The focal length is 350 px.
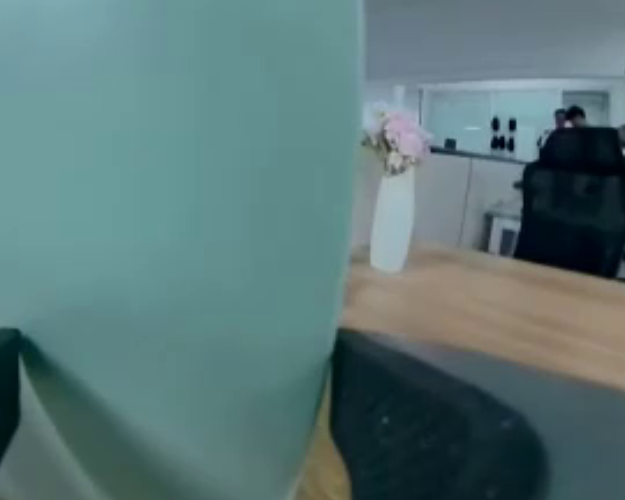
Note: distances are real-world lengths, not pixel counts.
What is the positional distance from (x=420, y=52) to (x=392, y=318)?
559.2 centimetres

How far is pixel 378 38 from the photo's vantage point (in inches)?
200.67

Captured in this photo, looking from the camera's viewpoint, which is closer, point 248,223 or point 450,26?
point 248,223

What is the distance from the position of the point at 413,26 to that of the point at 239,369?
6036 millimetres

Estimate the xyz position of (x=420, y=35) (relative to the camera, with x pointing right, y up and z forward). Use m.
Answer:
(1.832, 3.031, 4.886)

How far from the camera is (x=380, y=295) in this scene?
0.599m

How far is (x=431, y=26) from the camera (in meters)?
4.786

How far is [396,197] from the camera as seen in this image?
68.4 centimetres

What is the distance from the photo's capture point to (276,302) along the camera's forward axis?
0.253 ft

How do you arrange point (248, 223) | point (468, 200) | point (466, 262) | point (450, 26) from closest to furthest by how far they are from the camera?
point (248, 223)
point (466, 262)
point (468, 200)
point (450, 26)

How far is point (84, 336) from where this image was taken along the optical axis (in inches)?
3.09

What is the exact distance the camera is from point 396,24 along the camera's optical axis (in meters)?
4.932

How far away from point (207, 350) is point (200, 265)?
0.067 ft

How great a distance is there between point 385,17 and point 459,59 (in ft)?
4.206

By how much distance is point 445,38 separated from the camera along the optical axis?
4.804 m

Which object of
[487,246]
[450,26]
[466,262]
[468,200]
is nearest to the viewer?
[466,262]

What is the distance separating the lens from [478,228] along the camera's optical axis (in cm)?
174.6

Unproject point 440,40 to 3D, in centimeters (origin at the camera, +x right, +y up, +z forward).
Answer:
(211.4, 290.1, 484.1)

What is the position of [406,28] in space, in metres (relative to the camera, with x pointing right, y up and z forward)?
(1.655, 3.189, 4.912)

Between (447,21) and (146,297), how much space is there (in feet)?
19.828

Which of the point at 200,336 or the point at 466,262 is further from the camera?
the point at 466,262

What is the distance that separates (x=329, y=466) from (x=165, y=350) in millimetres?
228

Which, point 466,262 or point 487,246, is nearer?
point 466,262
